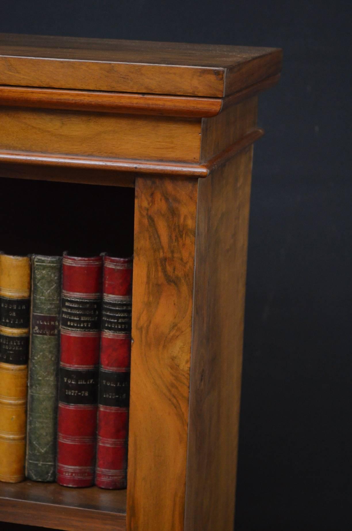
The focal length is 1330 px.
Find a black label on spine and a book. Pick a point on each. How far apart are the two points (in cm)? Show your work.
Black label on spine: at (80, 314), depth ≈ 128.4 cm
Book: at (114, 373), depth ≈ 128.7 cm
Difference in the image plane ≈ 6.6 cm
Depth difference = 128.7 − 128.4 = 0.3 cm
Straight-line distance = √(difference in the image plane² + depth difference²) = √(6.6² + 0.3²) = 6.6 cm
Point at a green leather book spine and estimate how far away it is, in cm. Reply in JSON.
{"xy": [43, 368], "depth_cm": 131.3}
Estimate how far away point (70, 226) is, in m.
1.548
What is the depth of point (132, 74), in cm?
112.1
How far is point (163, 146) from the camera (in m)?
1.150
